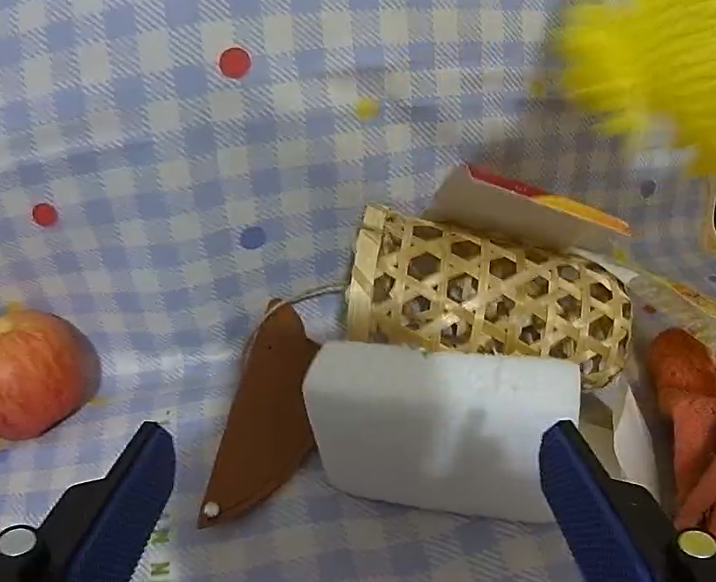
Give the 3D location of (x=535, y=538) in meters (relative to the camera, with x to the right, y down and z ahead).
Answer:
(0.075, 0.104, 0.204)

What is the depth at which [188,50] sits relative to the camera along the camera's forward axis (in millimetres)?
229

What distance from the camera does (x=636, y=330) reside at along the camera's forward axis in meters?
0.302

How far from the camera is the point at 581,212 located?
0.194m

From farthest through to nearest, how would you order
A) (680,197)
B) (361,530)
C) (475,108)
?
1. (680,197)
2. (475,108)
3. (361,530)

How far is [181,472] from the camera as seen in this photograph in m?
0.247

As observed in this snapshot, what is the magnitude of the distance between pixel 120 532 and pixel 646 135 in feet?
1.276

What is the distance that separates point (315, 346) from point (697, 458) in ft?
0.667

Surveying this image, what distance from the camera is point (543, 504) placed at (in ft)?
0.656

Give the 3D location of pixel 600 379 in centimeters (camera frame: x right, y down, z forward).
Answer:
(11.4, 4.2, 23.6)

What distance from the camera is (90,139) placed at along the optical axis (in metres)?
0.238

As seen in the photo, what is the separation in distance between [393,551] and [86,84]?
0.830 feet

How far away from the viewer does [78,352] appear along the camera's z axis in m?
0.289

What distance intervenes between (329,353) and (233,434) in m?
0.077

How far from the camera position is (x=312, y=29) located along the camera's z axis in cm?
24.5

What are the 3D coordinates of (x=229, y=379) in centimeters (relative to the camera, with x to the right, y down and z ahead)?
(-7.3, 5.1, 30.5)

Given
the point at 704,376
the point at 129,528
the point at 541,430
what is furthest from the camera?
the point at 704,376

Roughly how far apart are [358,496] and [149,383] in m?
0.151

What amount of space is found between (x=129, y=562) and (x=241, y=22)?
0.231 meters

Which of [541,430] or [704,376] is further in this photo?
[704,376]

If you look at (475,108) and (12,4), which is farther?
(475,108)

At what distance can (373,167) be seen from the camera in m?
0.292

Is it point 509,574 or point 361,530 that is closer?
point 509,574
